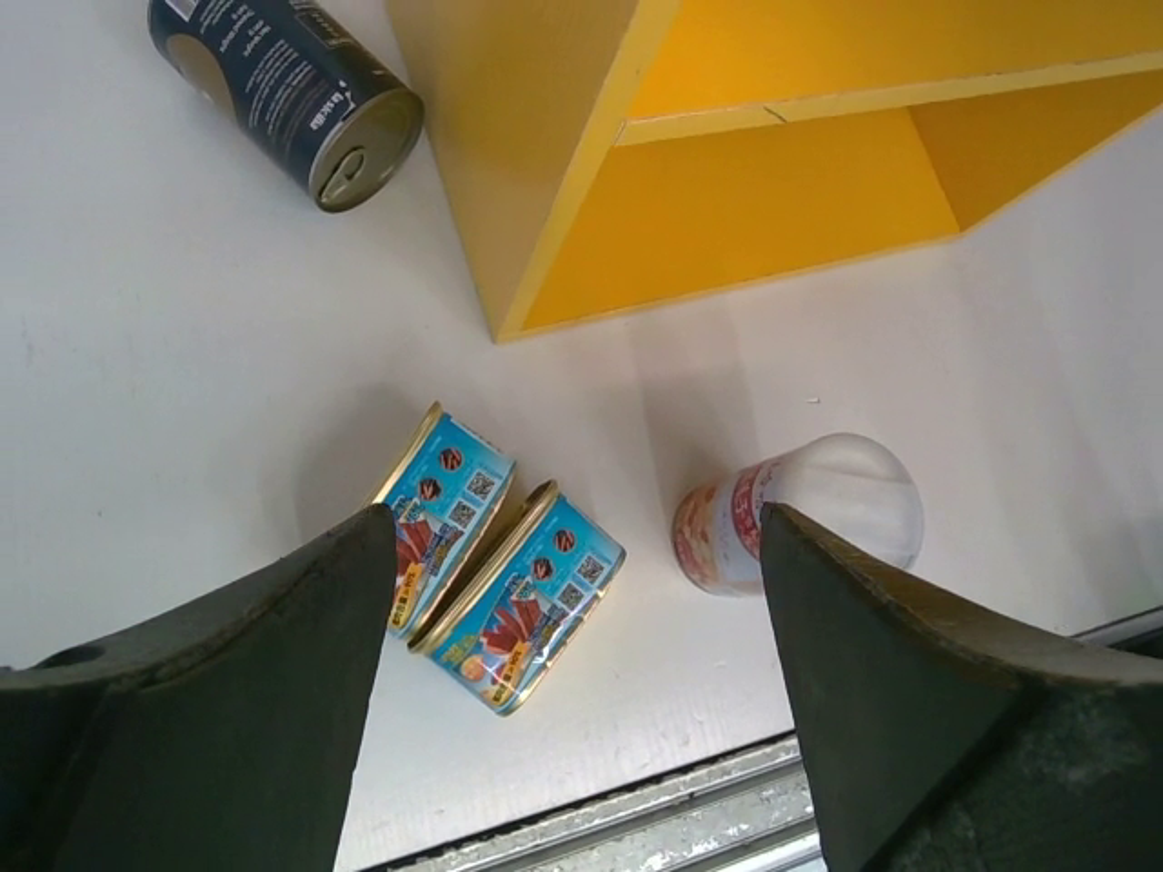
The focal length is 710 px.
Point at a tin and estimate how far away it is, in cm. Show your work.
Location: (502, 634)
Endpoints: (459, 682), (591, 520)
Span in the image = sqrt((591 - 459)^2 + (682 - 520)^2) = 209 px
Real span: about 9.1 cm
Depth = focal length * real span / span in the image = 710 * 9.1 / 209 = 30.9 cm
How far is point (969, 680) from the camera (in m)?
0.069
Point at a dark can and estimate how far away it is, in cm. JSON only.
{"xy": [280, 64], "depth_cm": 31.5}
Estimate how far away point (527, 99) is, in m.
0.248
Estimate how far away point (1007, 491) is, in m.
0.459
